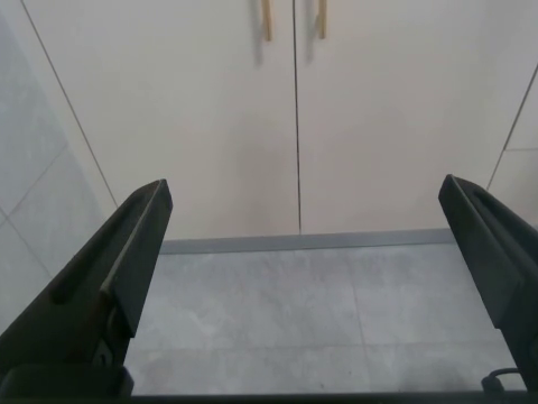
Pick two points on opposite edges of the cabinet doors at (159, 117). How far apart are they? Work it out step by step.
Real span: about 37.0 cm
Edges: (78, 120), (294, 113)
Span in pixels = sqrt((294 - 78)^2 + (120 - 113)^2) = 216 px
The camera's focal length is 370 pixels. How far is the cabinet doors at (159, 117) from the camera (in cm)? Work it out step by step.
Depth = focal length * real span / span in pixels = 370 * 37.0 / 216 = 63.4 cm
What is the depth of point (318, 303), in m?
0.837
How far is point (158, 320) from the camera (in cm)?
83.4
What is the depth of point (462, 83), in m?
0.581
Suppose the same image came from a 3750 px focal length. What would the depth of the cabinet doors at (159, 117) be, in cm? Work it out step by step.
Depth = focal length * real span / span in pixels = 3750 * 37.0 / 216 = 642.4 cm
